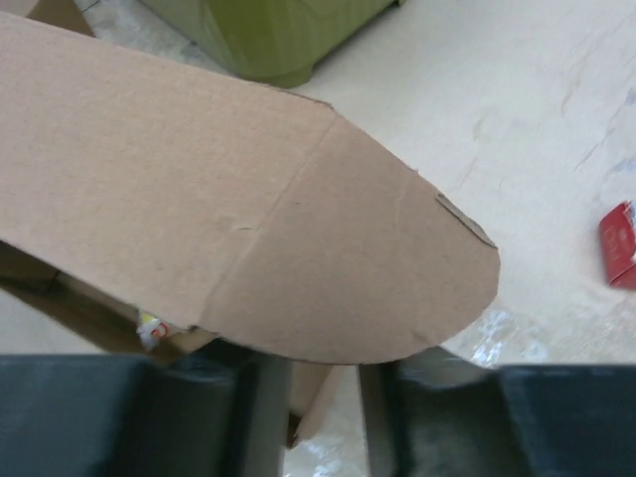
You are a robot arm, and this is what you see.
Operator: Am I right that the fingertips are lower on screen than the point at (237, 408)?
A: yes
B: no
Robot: B
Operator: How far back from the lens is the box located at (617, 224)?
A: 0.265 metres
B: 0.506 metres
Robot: A
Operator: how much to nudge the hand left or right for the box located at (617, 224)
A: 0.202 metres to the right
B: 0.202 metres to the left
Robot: A
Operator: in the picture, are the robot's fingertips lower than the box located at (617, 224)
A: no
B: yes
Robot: B
